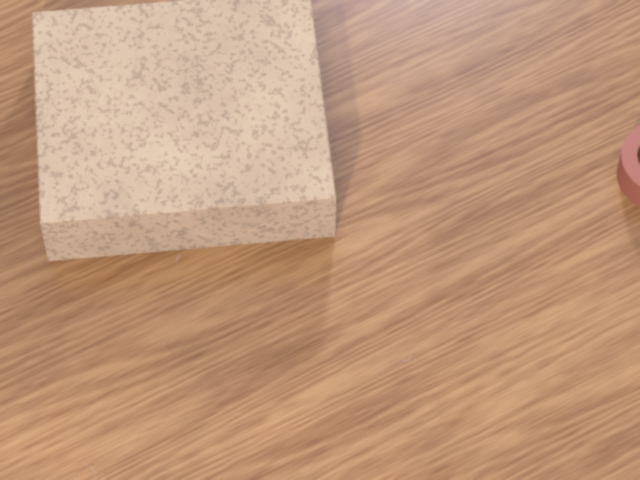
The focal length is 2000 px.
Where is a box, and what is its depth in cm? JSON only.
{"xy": [180, 127], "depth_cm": 107.2}
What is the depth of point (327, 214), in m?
1.065
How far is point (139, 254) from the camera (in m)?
1.080
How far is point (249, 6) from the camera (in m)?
1.113
